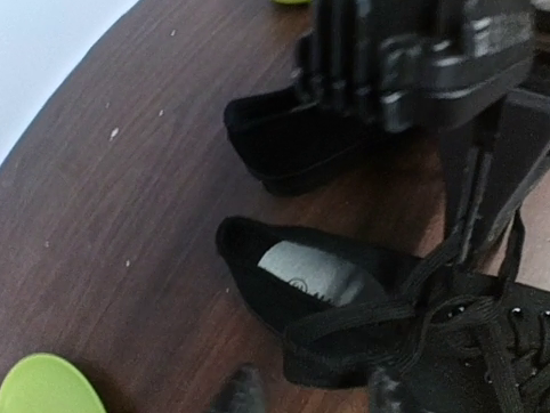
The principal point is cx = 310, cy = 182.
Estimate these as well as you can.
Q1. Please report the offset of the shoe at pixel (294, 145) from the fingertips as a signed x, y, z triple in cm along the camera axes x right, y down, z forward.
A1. -1.1, -7.5, 13.2

